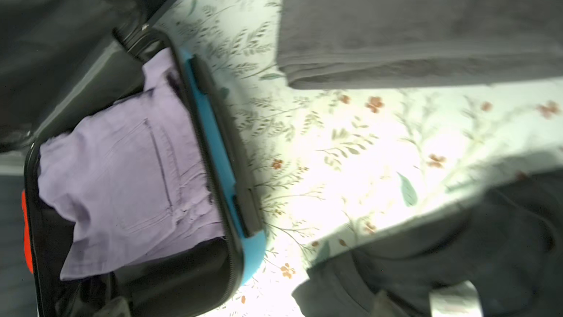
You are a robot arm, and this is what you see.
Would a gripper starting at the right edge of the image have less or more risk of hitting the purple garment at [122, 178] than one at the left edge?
Less.
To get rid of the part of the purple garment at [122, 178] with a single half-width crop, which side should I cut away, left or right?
Left.
